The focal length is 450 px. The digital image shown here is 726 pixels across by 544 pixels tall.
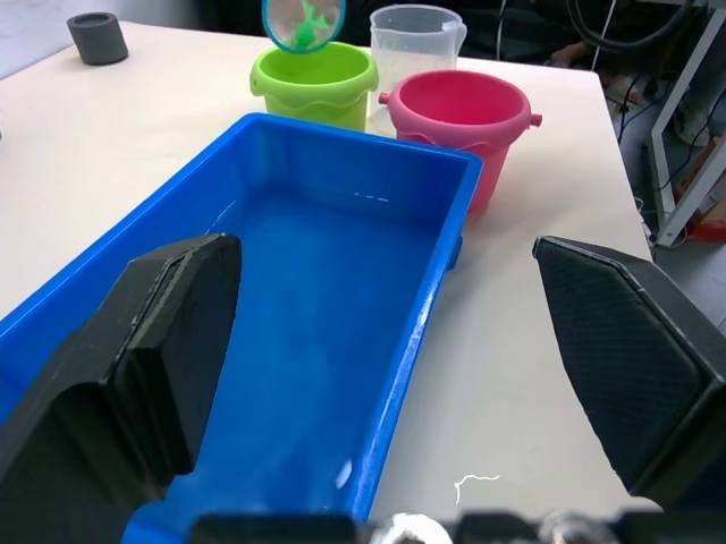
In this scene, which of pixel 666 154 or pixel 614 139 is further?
pixel 666 154

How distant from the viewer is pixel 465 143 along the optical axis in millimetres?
311

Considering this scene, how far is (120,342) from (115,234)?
22.1 cm

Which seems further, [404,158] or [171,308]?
[404,158]

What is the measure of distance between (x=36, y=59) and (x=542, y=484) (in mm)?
802

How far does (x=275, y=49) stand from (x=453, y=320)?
11.40 inches

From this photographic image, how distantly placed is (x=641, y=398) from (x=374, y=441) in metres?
0.11

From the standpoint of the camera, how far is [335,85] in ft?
1.15

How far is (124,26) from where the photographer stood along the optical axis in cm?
73.6

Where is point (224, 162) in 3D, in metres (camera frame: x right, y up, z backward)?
(-0.100, 0.081, -0.327)

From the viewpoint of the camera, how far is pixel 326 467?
213 millimetres

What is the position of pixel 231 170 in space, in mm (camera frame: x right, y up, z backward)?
(-97, 77, -338)

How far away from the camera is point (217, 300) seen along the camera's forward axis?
80 mm

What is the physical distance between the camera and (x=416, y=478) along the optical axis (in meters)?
0.21

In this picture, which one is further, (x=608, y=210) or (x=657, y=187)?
(x=657, y=187)

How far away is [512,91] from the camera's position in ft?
1.15

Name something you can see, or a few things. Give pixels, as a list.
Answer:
- clear cup (419, 34)

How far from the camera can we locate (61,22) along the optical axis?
66.2cm
